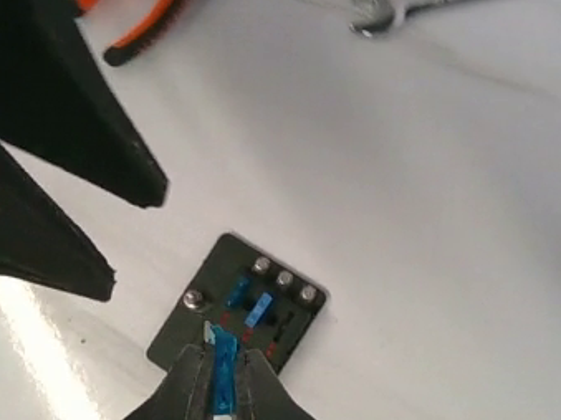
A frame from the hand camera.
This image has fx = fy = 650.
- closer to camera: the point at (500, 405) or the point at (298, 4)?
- The point at (500, 405) sits closer.
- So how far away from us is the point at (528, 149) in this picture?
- 370 mm or so.
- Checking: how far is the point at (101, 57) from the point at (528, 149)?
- About 259 mm, straight-line.
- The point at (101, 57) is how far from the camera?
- The camera is 413 mm from the point at (101, 57).
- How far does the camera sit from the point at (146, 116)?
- Looks like 402 mm.
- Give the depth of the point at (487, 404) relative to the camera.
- The point at (487, 404) sits about 341 mm away.
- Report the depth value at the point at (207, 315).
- Somewhere near 359 mm.
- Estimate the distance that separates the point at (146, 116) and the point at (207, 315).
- Approximately 130 mm.
